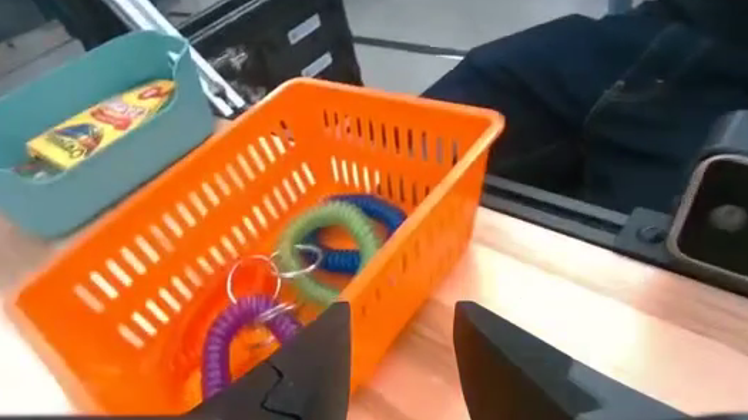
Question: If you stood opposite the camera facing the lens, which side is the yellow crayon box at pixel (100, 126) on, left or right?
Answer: Right.

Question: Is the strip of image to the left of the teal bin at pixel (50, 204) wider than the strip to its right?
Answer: No.

